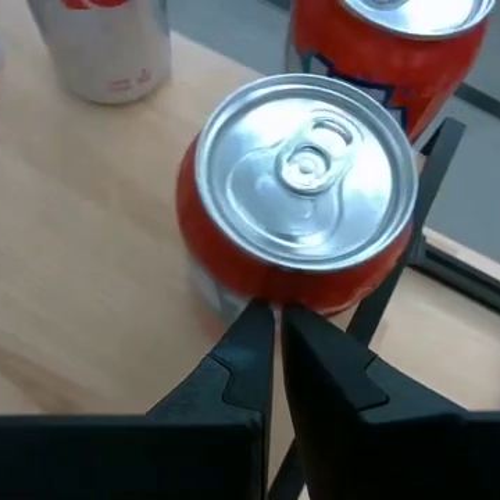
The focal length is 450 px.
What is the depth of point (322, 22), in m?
0.139
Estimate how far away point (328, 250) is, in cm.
10.2
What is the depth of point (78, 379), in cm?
20.4
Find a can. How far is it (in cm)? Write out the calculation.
Pixel: (296, 189)
Endpoints: (177, 182), (414, 203)
Size in the image = √((414 - 177)² + (203 - 182)²) = 238 px
Actual size ≈ 5.8 cm
Distance = focal length · actual size / size in the image = 450 · 5.8 / 238 = 11.0 cm
